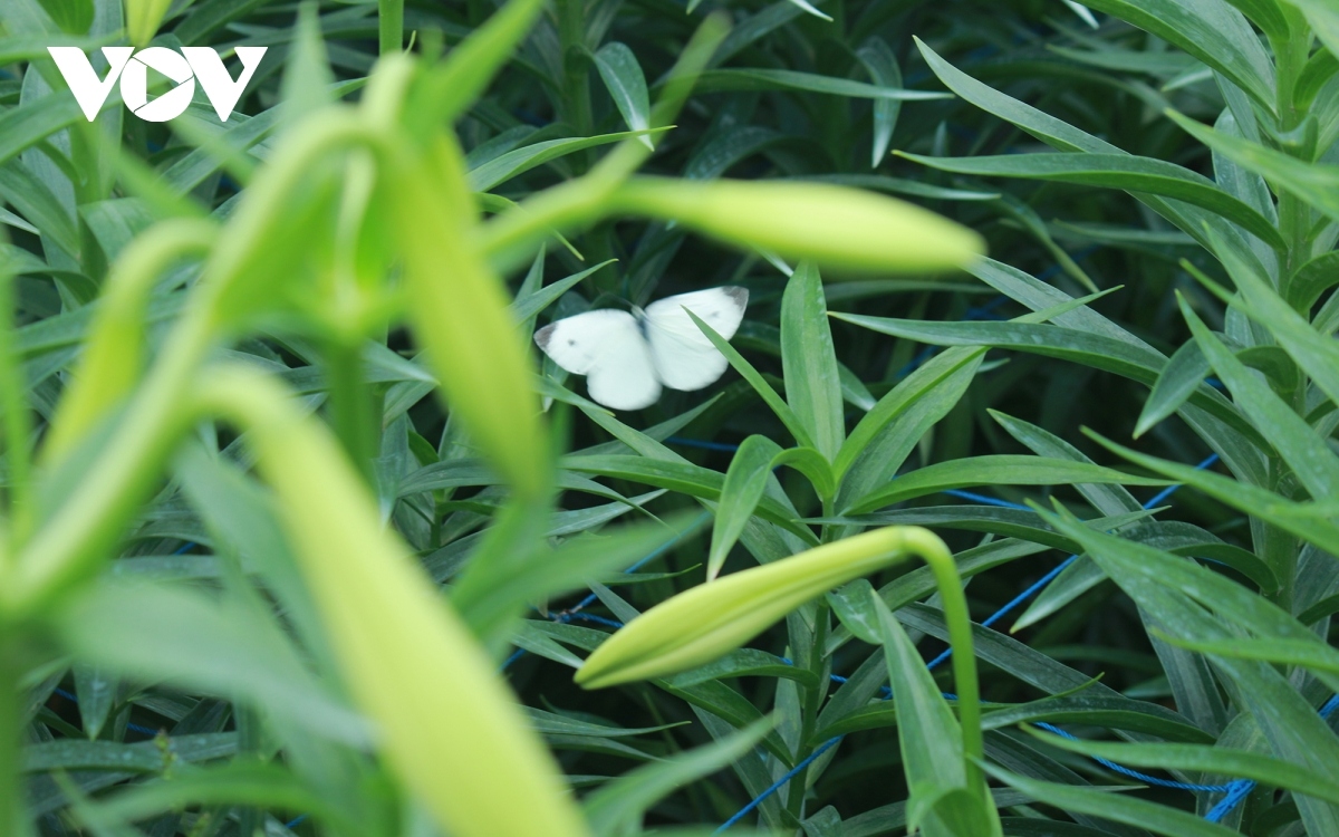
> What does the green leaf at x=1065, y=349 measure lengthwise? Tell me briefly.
It's 11.6cm long.
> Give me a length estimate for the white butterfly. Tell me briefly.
My estimate is 5.5cm.
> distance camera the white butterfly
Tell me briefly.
Roughly 48.5cm from the viewpoint.
